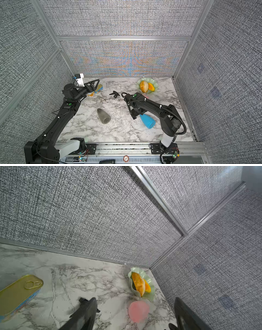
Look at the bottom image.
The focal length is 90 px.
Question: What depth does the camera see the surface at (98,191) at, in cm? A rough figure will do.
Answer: It's 38 centimeters away.

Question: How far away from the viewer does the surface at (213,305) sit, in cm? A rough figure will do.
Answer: That's 63 centimeters.

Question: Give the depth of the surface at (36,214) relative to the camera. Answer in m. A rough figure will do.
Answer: The camera is 0.34 meters from the surface at (36,214).

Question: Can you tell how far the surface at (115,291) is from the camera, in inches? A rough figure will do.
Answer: I'd say 19 inches.

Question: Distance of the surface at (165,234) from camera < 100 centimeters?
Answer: yep

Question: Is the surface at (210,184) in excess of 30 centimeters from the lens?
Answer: yep

